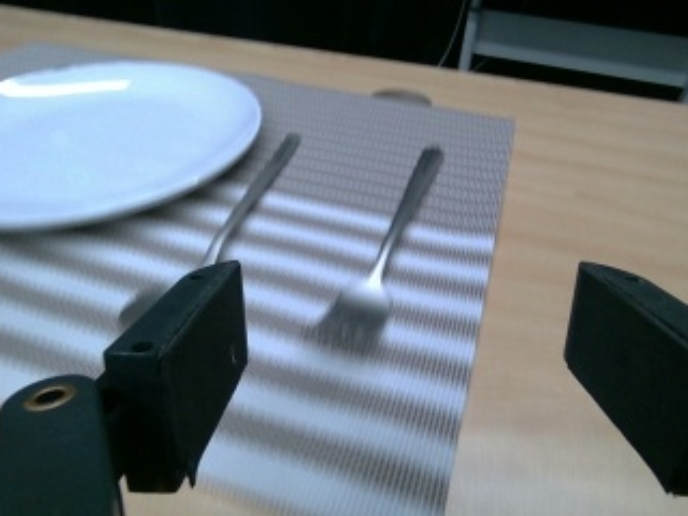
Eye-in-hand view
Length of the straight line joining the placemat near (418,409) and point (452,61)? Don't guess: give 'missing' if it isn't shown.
About 192.4 centimeters apart.
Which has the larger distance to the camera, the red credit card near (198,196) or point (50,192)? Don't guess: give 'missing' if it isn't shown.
missing
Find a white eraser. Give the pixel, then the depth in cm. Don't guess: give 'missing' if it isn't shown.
missing
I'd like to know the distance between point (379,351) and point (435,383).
About 2.5 centimeters, straight-line.
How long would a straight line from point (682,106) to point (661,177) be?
Somewhere around 13.6 centimeters.
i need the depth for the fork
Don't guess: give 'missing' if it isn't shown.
Depth: 20.2 centimeters.
